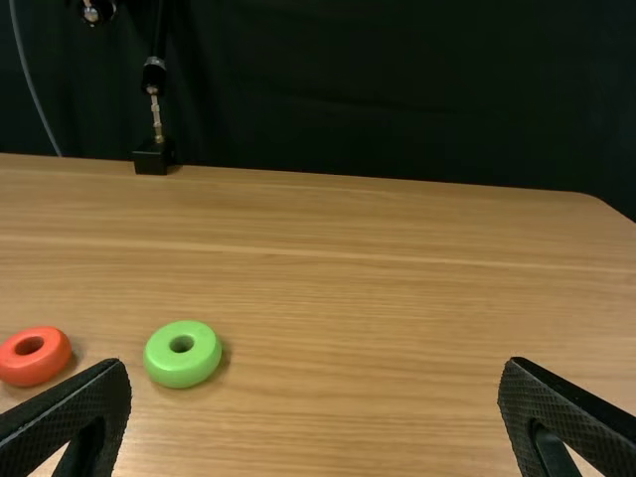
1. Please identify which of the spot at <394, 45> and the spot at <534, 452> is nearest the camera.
the spot at <534, 452>
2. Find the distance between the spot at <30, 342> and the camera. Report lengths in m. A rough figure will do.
0.27 meters
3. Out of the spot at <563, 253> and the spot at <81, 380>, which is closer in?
the spot at <81, 380>
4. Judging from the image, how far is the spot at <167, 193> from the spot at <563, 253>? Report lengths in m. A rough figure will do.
0.51 meters
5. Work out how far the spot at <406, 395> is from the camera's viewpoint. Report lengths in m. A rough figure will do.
0.27 meters
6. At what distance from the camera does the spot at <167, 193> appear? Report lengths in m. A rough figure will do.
0.52 meters
